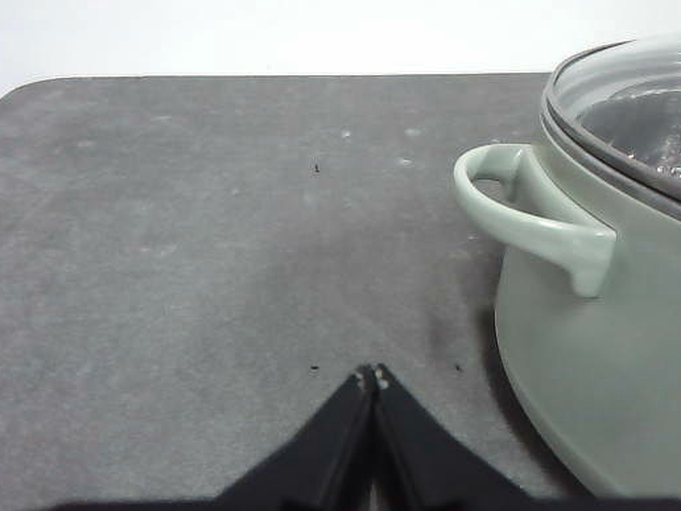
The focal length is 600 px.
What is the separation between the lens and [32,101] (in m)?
0.690

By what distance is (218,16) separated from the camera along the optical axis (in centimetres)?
72.7

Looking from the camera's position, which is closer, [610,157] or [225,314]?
[610,157]

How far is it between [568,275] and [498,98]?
0.519 metres

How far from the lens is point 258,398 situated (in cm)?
29.4

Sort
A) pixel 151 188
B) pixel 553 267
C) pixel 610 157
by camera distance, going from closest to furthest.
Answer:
pixel 610 157 → pixel 553 267 → pixel 151 188

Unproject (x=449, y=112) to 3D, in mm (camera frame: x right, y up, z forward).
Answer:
(116, 152, 637)

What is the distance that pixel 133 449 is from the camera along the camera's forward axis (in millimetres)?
270

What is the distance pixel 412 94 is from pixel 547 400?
52.2 cm

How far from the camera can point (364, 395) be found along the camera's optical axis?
0.112 m

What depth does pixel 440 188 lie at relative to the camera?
486mm

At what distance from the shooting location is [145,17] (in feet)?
2.381

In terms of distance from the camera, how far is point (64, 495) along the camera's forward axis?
0.251m

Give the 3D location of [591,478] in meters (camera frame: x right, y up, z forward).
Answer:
(0.091, -0.081, 0.213)

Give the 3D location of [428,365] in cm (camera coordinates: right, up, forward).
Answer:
(4.6, -5.7, 31.0)

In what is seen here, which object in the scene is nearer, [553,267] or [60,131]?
[553,267]

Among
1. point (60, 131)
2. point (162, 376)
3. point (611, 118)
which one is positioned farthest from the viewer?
point (60, 131)

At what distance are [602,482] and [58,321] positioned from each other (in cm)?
29.1

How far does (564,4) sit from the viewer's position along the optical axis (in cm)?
72.9

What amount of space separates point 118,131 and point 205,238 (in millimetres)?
242

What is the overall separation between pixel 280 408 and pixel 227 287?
10.9cm

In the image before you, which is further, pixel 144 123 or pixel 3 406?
pixel 144 123

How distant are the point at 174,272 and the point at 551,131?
0.844 ft
